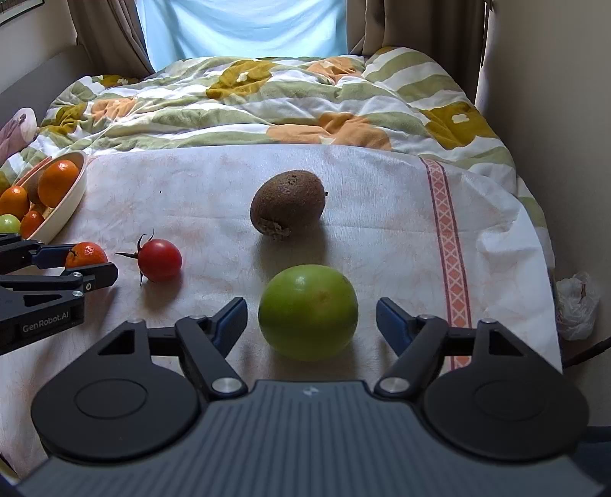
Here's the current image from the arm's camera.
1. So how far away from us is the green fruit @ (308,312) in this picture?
Around 11.2 cm
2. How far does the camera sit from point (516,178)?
Around 45.8 cm
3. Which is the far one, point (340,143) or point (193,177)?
Point (340,143)
